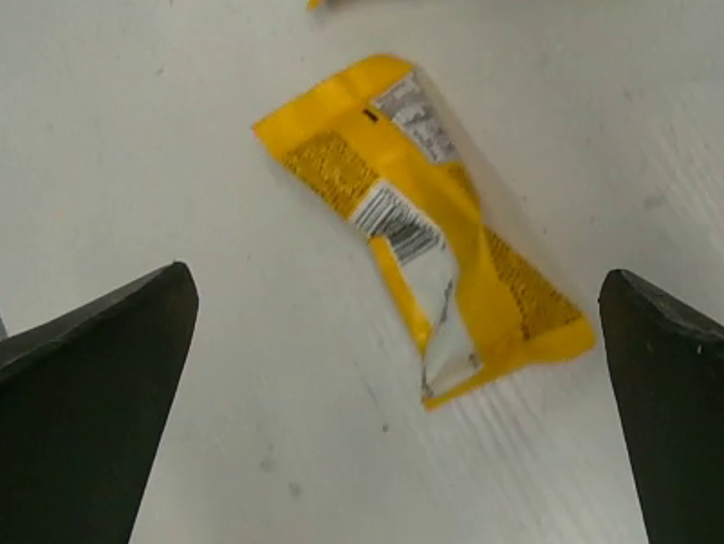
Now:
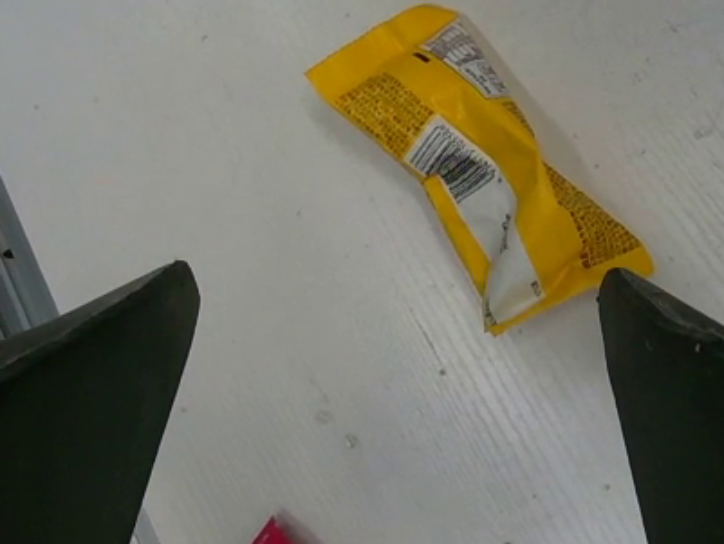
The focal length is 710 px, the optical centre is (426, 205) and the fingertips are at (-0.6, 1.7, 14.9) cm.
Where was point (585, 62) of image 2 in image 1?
[538, 123]
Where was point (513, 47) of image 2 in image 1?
[466, 102]
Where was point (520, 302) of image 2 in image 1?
[457, 375]
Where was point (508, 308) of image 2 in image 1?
[444, 380]
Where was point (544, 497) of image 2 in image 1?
out of view
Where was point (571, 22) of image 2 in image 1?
[525, 81]
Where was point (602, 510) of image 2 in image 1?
out of view
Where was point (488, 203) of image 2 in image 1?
[431, 269]
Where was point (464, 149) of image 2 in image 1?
[409, 213]
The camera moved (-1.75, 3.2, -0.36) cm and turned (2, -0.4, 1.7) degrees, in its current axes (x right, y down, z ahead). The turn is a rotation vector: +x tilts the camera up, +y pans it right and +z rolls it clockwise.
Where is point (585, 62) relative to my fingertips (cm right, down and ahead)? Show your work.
Match in image 1: (538, 123)
Lens distortion: small
With the camera's turn undone = (538, 123) rotated by (-2, 0.4, -1.7) degrees = (541, 145)
Parallax in y = 145 − 62 = 83 px
Pixels from centre = 145 − 205 = -60 px
Depth = (focal length × move down − pixels from centre × move ahead) / parallax = (710 × 3.2 − (-60) × (-0.36)) / 83 = (2272 − 21.6) / 83 = 2250.4 / 83 = 27.1 cm
Right of the camera = (x − centre x) × depth / focal length = (585 − 426) × 27.1 / 710 = 6.1 cm
Down from the camera = (y − centre y) × depth / focal length = (62 − 205) × 27.1 / 710 = -5.5 cm
Offset = (right, down, depth) − fingertips = (6.1, -5.5, 27.1) − (-0.6, 1.7, 14.9) = (6.7, -7.2, 12.2) cm
Would the fingertips close on that exact spot? no
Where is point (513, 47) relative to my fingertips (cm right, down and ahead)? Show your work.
Match in image 1: (466, 102)
Lens distortion: small
With the camera's turn undone = (466, 102) rotated by (-2, 0.4, -1.7) degrees = (468, 126)
Parallax in y = 126 − 47 = 79 px
Pixels from centre = 126 − 205 = -79 px
Depth = (focal length × move down − pixels from centre × move ahead) / parallax = (710 × 3.2 − (-79) × (-0.36)) / 79 = (2272 − 28.44) / 79 = 2243.56 / 79 = 28.4 cm
Right of the camera = (x − centre x) × depth / focal length = (513 − 426) × 28.4 / 710 = 3.5 cm
Down from the camera = (y − centre y) × depth / focal length = (47 − 205) × 28.4 / 710 = -6.3 cm
Offset = (right, down, depth) − fingertips = (3.5, -6.3, 28.4) − (-0.6, 1.7, 14.9) = (4.1, -8.0, 13.5) cm
Would the fingertips close on that exact spot? no
